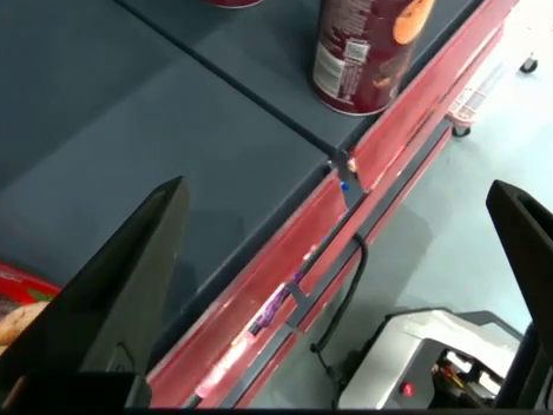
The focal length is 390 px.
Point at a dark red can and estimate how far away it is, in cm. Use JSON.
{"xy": [374, 20], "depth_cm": 20.9}
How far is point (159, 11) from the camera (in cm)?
29.9
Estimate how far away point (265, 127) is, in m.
0.265
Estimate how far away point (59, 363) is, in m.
0.065
